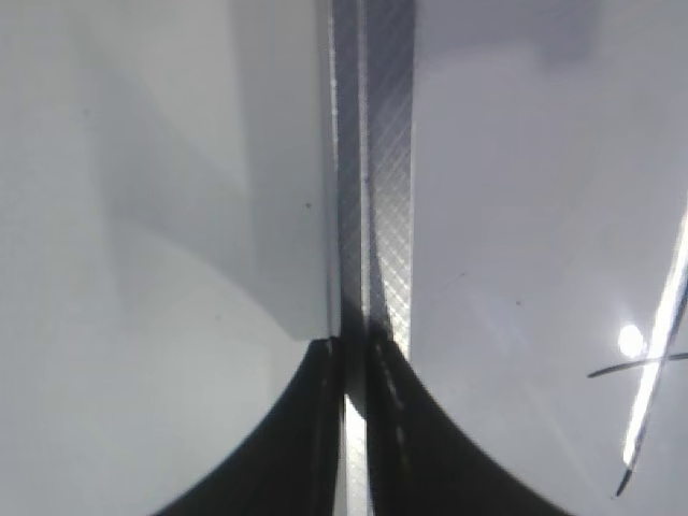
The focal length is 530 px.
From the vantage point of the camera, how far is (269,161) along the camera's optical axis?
0.432ft

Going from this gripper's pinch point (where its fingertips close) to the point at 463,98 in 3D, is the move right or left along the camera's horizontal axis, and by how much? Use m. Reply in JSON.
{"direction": "right", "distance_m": 0.027}

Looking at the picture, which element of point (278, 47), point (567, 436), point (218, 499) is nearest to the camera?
point (218, 499)

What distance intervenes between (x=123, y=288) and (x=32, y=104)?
4.8cm

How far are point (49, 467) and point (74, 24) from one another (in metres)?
0.122

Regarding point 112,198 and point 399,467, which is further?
point 112,198

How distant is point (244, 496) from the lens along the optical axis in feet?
0.211

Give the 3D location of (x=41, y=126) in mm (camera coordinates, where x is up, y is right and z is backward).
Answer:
(25, -67, -118)

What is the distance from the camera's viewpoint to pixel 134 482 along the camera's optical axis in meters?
0.163

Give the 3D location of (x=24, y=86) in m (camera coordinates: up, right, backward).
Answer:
(0.033, -0.069, -0.115)

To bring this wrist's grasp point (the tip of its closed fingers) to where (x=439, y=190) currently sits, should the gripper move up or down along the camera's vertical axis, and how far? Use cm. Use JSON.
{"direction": "up", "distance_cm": 4.5}

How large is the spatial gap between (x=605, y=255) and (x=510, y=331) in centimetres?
3.4

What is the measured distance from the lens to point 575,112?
13.6 centimetres

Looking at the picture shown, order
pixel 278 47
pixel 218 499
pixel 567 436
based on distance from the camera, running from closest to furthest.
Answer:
pixel 218 499
pixel 278 47
pixel 567 436

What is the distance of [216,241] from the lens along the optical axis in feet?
0.450

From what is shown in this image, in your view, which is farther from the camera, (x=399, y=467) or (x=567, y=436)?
(x=567, y=436)

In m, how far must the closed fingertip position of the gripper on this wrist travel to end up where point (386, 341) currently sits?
0.013

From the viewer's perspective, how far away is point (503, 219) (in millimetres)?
142

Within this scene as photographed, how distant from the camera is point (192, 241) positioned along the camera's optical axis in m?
0.136

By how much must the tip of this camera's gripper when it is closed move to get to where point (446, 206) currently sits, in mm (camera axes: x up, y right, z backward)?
(40, 25, -18)

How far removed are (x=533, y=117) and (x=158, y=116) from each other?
9.1 cm

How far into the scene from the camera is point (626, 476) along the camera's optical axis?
0.182 meters

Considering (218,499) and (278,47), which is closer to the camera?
(218,499)

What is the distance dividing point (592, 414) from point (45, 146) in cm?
17.3

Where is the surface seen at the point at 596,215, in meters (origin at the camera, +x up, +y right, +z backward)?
(0.007, 0.069, -0.146)

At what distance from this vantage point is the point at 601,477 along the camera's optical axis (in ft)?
0.593

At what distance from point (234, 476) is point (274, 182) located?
0.079 meters
